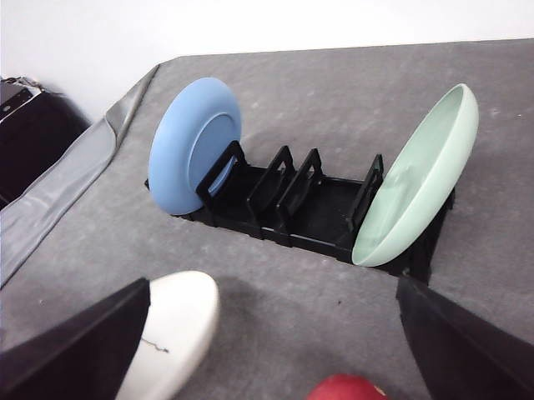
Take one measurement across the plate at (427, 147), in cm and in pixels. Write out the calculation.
Physical size ~ 17.1 cm
Edges: (366, 266), (473, 96)
Size in pixels = sqrt((473 - 366)**2 + (266 - 96)**2) = 201 px
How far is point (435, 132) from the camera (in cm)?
40.0
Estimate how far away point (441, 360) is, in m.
0.098
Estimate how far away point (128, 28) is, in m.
1.085
